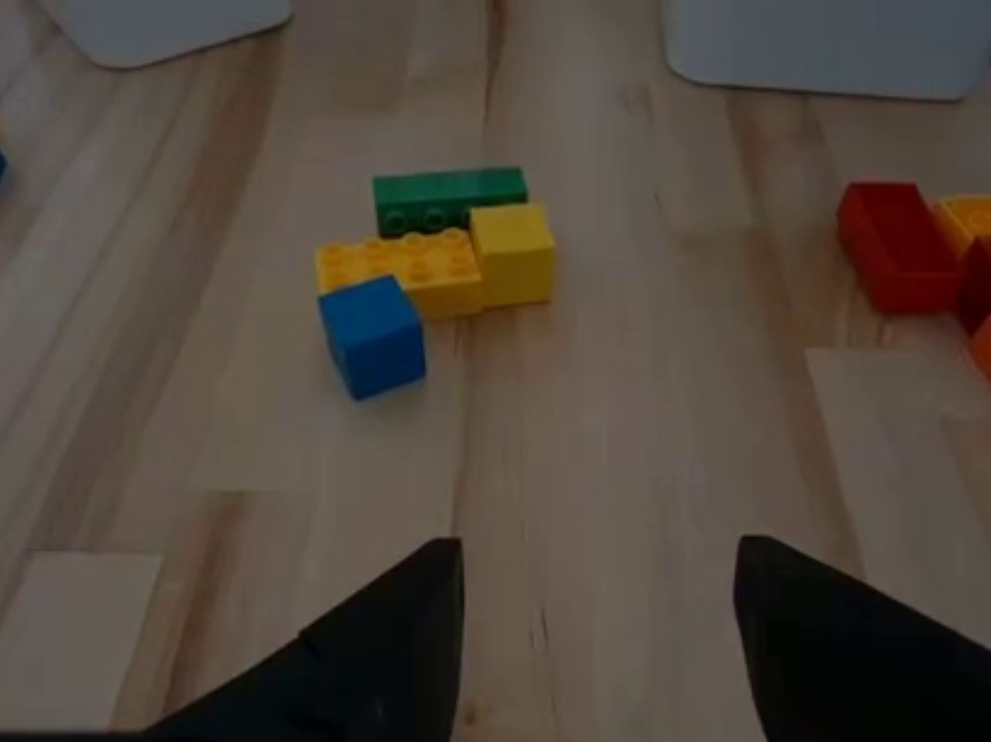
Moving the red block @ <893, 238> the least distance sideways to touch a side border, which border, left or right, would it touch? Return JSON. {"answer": "right"}
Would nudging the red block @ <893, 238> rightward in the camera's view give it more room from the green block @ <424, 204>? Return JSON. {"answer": "yes"}
